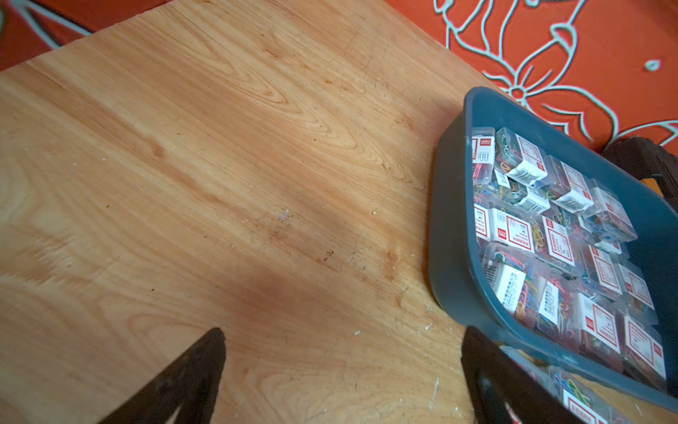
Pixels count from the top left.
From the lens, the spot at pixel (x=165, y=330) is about 5.7 inches away.
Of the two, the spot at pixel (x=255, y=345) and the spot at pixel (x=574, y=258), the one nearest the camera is the spot at pixel (x=255, y=345).
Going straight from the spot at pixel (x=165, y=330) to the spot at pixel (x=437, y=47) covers 20.8 inches.
